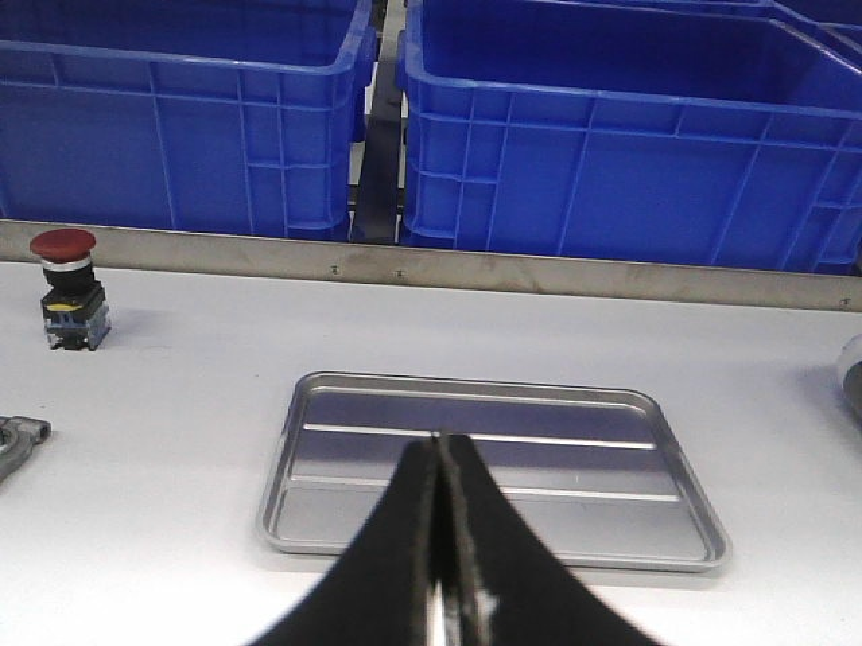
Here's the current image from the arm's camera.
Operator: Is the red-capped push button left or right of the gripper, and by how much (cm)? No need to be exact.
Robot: Left by 24 cm
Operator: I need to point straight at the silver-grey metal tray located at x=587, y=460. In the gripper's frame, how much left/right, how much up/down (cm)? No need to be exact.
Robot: Right by 9 cm and down by 15 cm
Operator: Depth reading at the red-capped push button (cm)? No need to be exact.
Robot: 43 cm
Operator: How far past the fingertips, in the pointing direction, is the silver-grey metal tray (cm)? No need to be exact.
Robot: 24 cm
